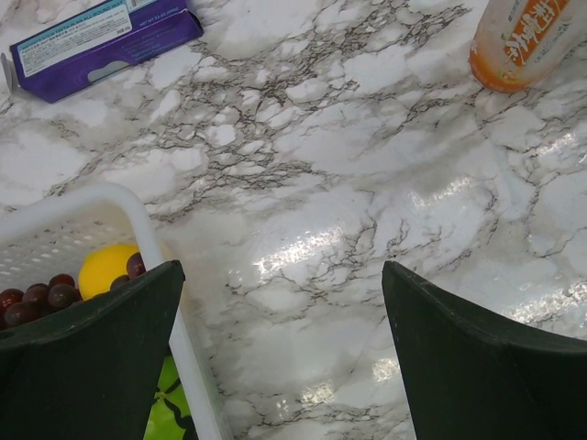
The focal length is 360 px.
1. How far is pixel 228,370 from me, looking through this camera? Tell me briefly.
Its depth is about 12.8 inches.
2. At what distance from the camera does pixel 42,213 appear? Tell me briefly.
10.0 inches, roughly.
3. Say the depth of pixel 104,125. Tell me briefly.
It's about 14.8 inches away.
4. Estimate depth: pixel 403,241. Tell me briefly.
12.4 inches from the camera.
